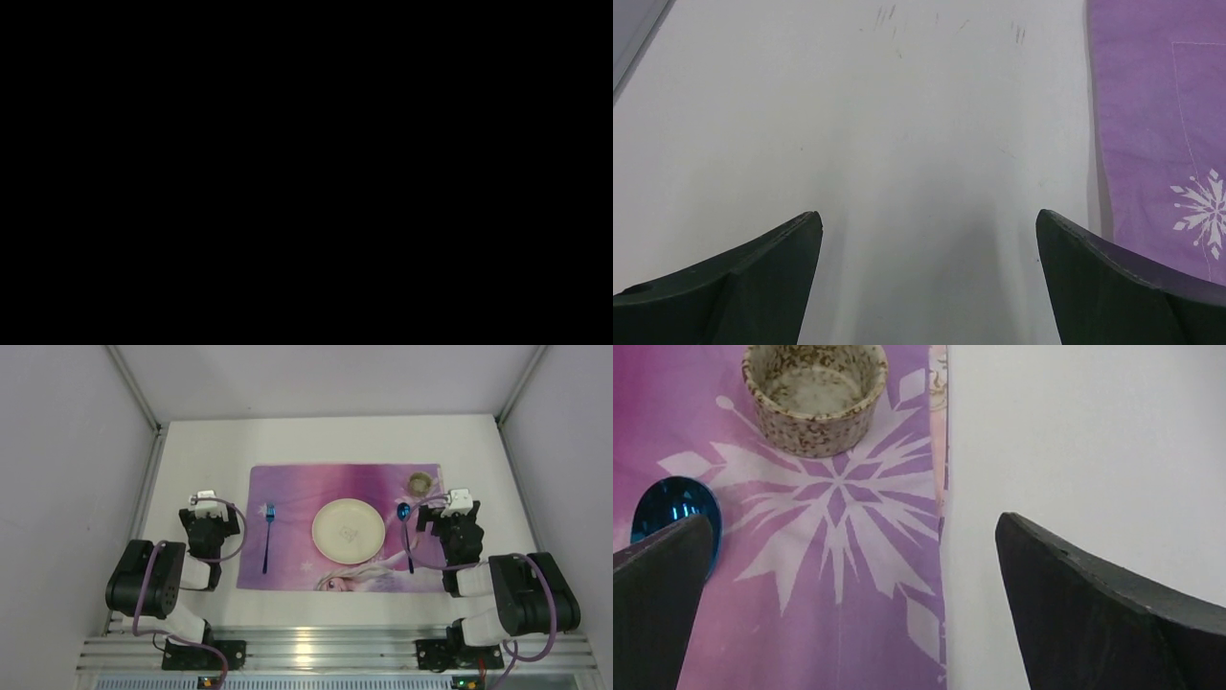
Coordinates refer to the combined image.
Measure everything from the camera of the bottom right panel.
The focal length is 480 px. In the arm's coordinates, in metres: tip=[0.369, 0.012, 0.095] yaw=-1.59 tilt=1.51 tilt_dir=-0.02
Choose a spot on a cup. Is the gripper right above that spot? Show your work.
Cup: at (816, 382)
Going straight down, the gripper lands at: (840, 609)
Gap right in the picture ≈ -0.018 m
Gap up in the picture ≈ 0.130 m
Picture right, in the arm's axes = (cos(yaw), sin(yaw)) = (cos(-1.59), sin(-1.59)) = (-0.019, -1.000)
Picture up, in the arm's axes = (-sin(yaw), cos(yaw)) = (1.000, -0.019)
Move = gap right × picture right + gap up × picture up = -0.018 × (-0.019, -1.000) + 0.130 × (1.000, -0.019) = (0.130, 0.016) m
Goal = tip + move = (0.369, 0.012) + (0.130, 0.016) = (0.499, 0.028) m
Distance to move = √(0.130² + 0.016²) = 0.131 m
Lined up (within 0.02 m)? 0.131 ≥ 0.02, so no
